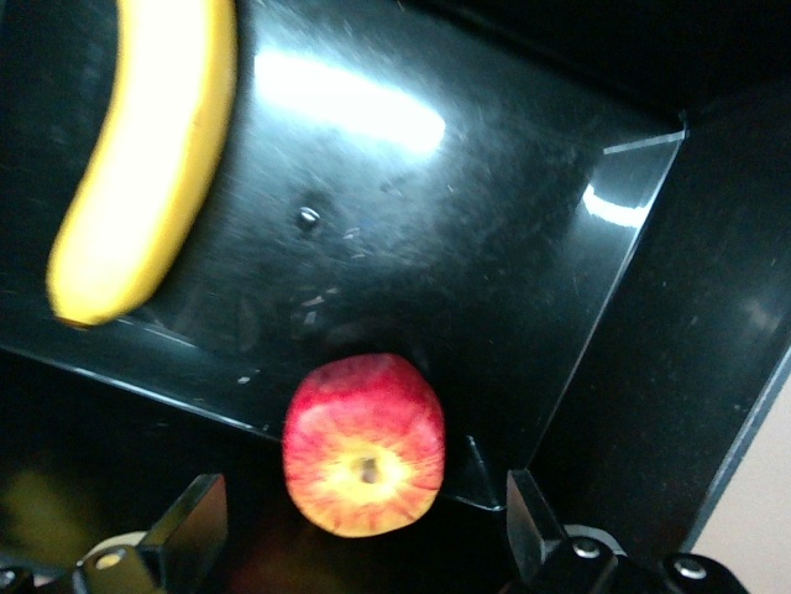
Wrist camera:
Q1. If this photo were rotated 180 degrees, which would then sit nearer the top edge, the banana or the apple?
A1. The apple.

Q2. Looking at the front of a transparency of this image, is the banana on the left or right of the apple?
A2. Left.

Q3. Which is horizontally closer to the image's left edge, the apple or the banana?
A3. The banana.

